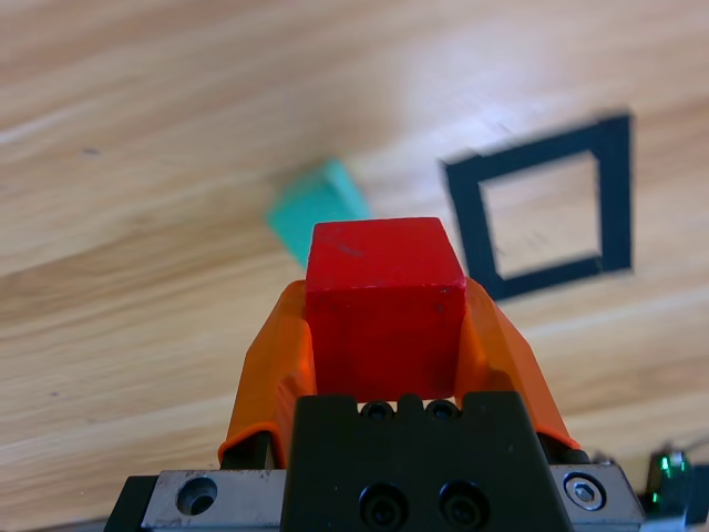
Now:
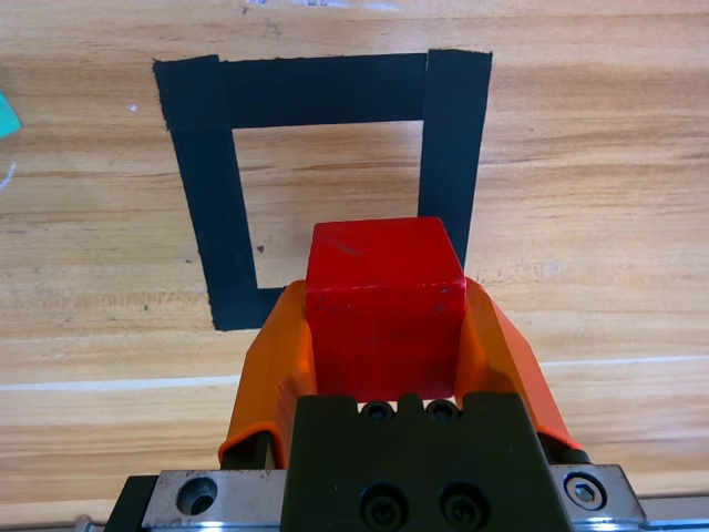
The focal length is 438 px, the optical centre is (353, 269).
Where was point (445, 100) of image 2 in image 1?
[605, 139]
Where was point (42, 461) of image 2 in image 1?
hidden
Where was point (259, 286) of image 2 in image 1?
[499, 275]
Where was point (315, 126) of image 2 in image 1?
[529, 173]
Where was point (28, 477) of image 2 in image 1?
hidden
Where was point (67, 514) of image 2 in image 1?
hidden
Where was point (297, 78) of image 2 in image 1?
[517, 150]
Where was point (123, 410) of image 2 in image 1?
hidden
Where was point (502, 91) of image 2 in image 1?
[640, 125]
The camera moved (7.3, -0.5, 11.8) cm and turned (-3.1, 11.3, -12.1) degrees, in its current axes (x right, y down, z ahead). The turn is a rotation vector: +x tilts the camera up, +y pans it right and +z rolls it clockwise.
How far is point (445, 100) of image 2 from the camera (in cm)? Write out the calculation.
Match in image 1: (605, 139)
Lens distortion: small
Corrected for the turn = (605, 139) rotated by (3.1, -11.3, 12.1) degrees = (525, 169)
Parallax in x = 525 − 445 = 80 px
Pixels from centre = 525 − 353 = 172 px
Depth = (focal length × move right − pixels from centre × move ahead) ÷ parallax = (438 × 7.3 − 172 × 11.8) ÷ 80 = (3197.4 − 2029.6) ÷ 80 = 1167.8 ÷ 80 = 14.6 cm
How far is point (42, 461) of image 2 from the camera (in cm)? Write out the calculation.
Match in image 1: hidden, so can't triangulate
Estimated depth ≈ 22.5 cm
